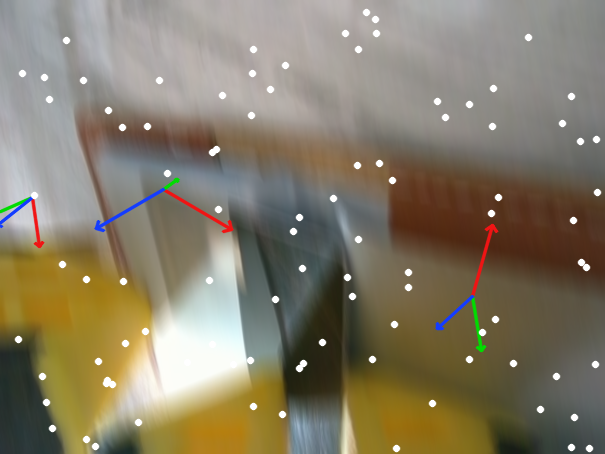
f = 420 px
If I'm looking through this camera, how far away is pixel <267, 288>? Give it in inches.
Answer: 3.3 in.
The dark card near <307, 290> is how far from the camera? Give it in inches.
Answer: 3.1 in.
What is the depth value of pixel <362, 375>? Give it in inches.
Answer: 3.2 in.
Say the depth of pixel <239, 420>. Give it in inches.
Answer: 2.7 in.
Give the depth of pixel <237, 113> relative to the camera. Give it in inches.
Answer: 3.4 in.
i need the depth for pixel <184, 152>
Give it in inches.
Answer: 3.8 in.
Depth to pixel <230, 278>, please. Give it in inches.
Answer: 3.6 in.
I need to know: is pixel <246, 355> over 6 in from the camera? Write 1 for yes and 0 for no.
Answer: 0
